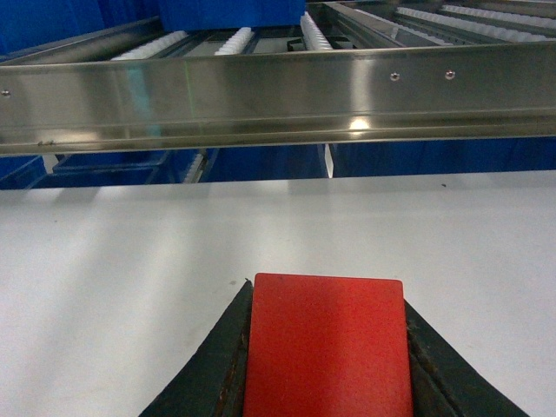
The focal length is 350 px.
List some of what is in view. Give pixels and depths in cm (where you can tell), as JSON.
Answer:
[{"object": "steel rail", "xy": [278, 96]}, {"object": "magnetic block", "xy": [327, 348], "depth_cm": 7.5}]

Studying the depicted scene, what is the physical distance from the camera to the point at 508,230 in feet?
1.34

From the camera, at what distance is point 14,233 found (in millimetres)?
434

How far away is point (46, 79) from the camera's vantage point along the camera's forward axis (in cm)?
36.3

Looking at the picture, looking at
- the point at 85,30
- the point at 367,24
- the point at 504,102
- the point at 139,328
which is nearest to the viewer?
the point at 139,328

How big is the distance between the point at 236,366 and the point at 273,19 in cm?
87.0

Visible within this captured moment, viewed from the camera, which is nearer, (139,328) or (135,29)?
(139,328)

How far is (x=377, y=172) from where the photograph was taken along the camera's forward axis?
2.485 ft

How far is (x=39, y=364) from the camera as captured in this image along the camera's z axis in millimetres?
307

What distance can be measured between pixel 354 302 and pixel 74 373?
1.048 ft

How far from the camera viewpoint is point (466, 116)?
0.39 meters

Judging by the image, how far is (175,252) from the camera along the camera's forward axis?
1.312 ft

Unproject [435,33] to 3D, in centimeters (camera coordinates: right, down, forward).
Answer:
(35.4, -43.6, 82.7)

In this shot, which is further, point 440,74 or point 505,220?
point 505,220

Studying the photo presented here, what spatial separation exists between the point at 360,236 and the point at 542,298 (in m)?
0.19

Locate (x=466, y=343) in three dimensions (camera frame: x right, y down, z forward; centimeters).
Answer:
(16.1, 11.4, 31.1)

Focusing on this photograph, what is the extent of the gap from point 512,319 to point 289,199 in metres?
0.27

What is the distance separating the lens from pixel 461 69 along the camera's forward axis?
0.35 meters
